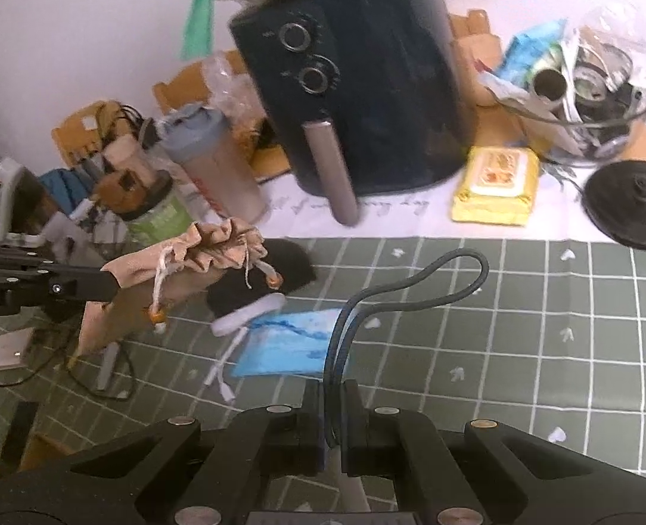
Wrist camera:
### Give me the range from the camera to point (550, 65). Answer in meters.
0.417 m

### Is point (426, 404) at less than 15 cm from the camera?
No

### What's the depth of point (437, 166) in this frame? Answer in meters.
0.534 m

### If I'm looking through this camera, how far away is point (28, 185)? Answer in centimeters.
58.9 cm

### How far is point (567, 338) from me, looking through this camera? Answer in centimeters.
35.1 cm

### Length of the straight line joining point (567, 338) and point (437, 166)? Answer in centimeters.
27.2 cm

